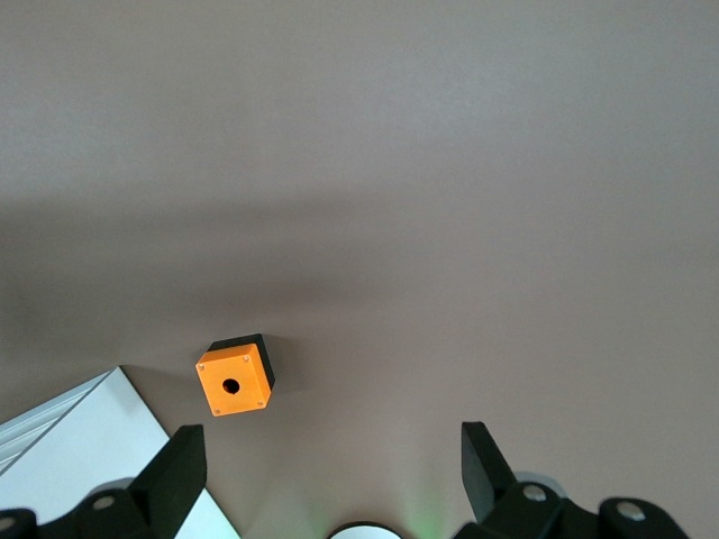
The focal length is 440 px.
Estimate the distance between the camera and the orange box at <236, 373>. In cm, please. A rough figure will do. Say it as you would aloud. Fifty-four centimetres.
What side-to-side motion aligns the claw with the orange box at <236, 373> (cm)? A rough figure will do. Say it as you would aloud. Left: fourteen centimetres.
